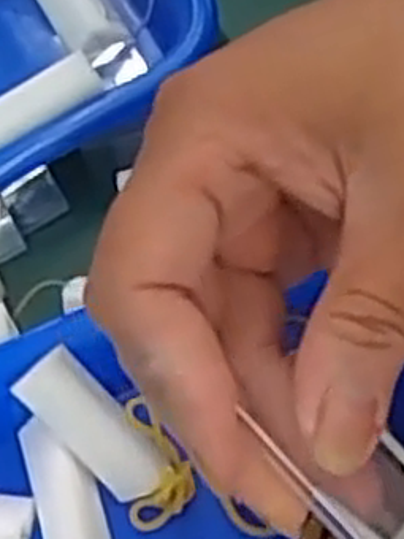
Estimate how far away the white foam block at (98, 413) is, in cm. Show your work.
Edges: (34, 364), (157, 487)
Real size ≈ 4.7 cm
Apparent size = √((157 - 34)² + (487 - 364)²) = 174 px
Focal length ≈ 1100 px
Distance = focal length × real size / apparent size = 1100 × 4.7 / 174 = 29.7 cm
